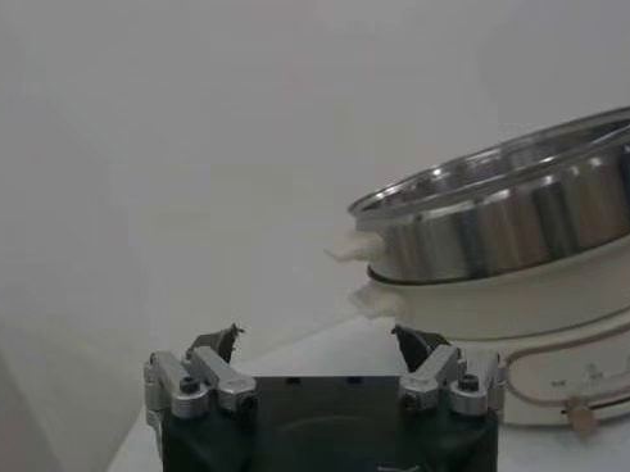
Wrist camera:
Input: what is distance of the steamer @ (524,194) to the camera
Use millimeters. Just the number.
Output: 299
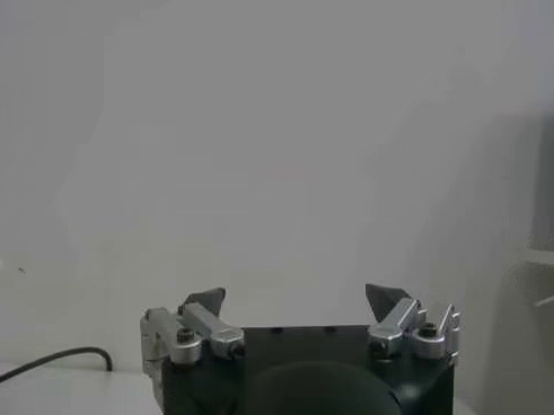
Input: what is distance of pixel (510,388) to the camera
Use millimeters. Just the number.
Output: 556
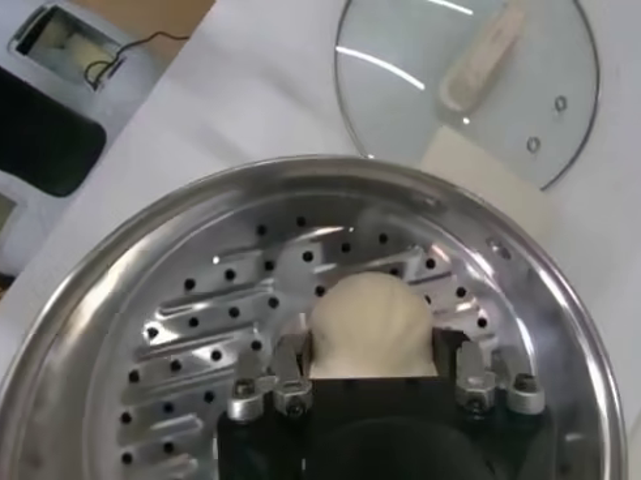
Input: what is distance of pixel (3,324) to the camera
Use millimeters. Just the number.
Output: 411
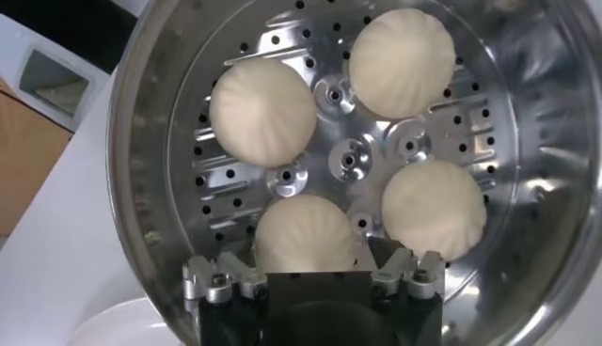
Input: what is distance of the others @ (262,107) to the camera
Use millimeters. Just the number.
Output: 196
